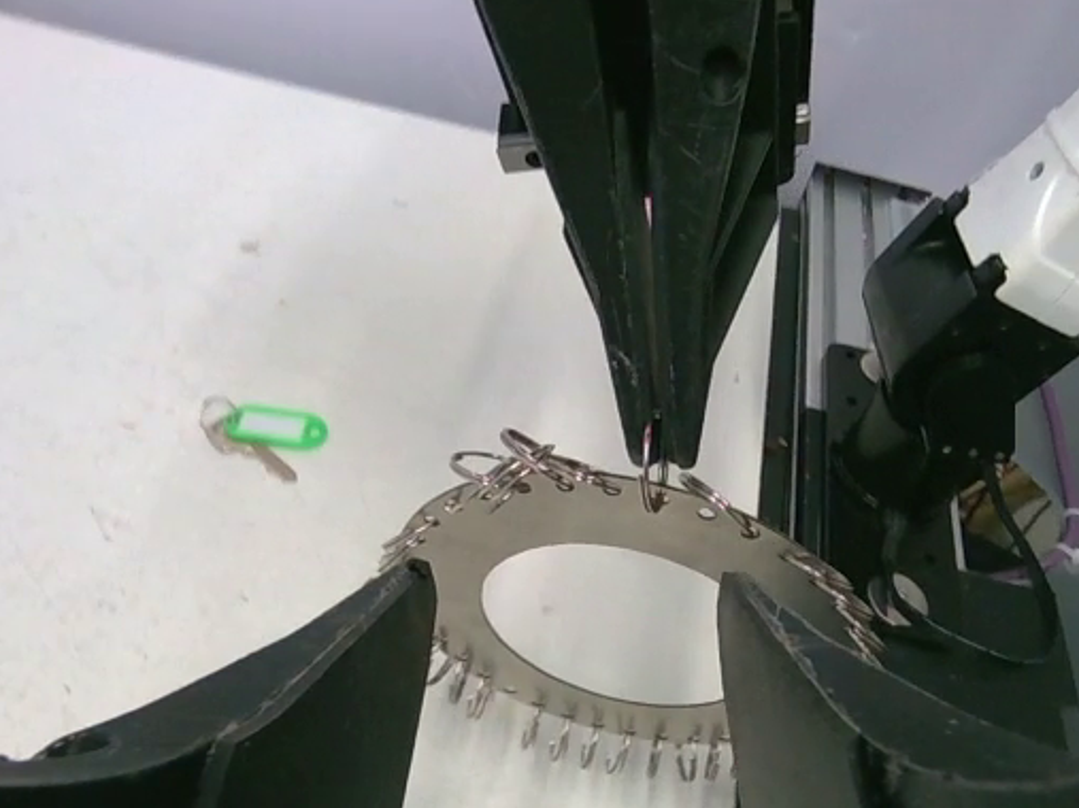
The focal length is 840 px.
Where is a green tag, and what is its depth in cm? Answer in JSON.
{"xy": [258, 426], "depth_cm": 40.9}
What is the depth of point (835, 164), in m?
0.630
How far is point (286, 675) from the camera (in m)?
0.094
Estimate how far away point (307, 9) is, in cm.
60.3
